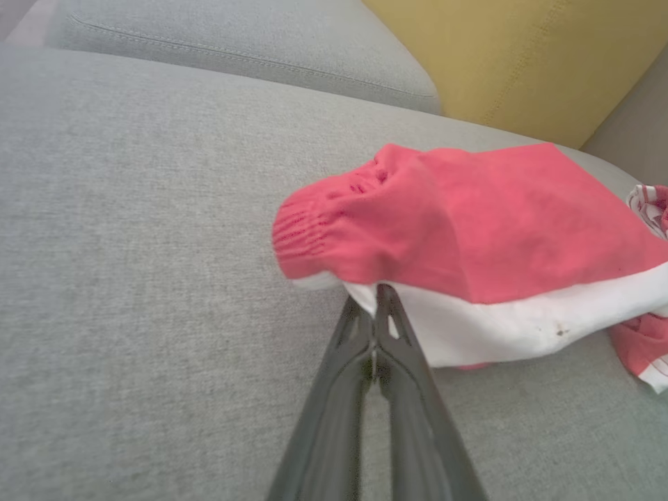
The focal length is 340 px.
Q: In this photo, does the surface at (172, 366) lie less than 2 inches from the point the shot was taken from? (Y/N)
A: N
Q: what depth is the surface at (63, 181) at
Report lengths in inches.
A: Somewhere near 6.4 inches.
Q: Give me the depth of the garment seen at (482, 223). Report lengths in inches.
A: 5.7 inches from the camera.
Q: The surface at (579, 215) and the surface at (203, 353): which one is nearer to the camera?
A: The surface at (203, 353) is closer to the camera.
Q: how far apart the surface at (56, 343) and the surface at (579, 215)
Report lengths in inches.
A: Estimated: 9.3 inches.
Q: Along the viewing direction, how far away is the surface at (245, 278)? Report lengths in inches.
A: The depth is 5.9 inches.
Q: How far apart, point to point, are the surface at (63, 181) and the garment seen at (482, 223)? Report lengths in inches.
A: The distance is about 7.4 inches.
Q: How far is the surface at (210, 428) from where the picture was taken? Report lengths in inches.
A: It's about 4.4 inches away.
